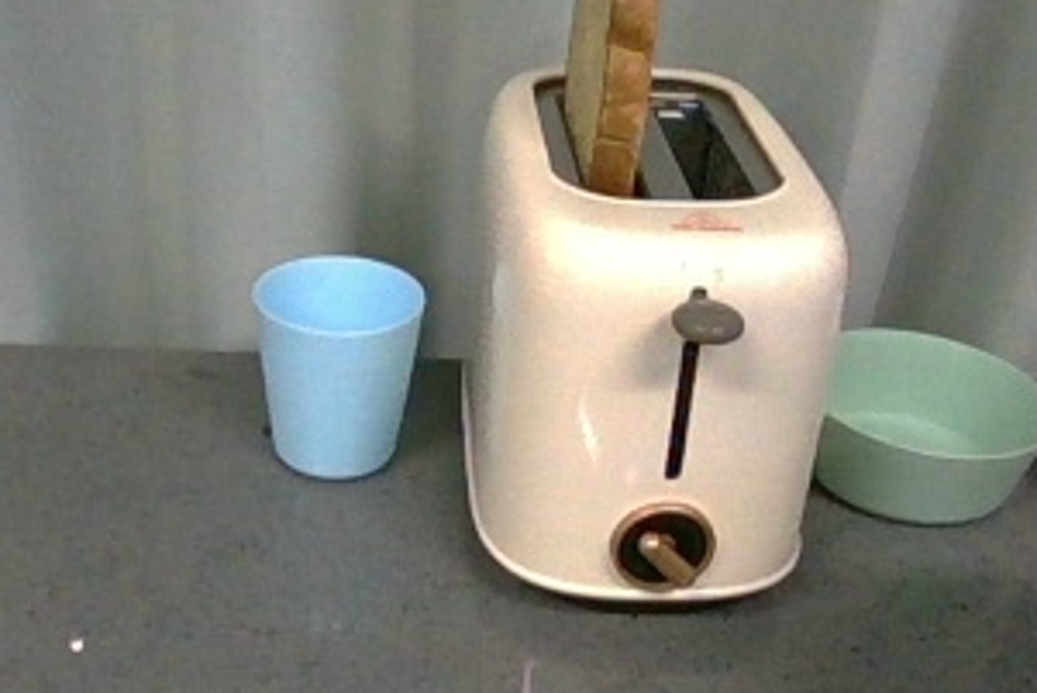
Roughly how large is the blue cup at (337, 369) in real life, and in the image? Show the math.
Physical span ≈ 10.3 cm
Edges: (337, 256), (337, 477)
Span in pixels = 477 - 256 = 221 px
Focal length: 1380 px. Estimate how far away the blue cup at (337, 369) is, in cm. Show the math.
Depth = focal length * physical span / span in pixels = 1380 * 10.3 / 221 = 64.3 cm
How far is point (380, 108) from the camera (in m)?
0.70
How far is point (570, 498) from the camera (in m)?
0.53
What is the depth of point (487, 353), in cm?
56.1
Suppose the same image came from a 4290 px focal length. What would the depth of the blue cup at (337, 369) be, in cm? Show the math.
Depth = focal length * physical span / span in pixels = 4290 * 10.3 / 221 = 199.9 cm
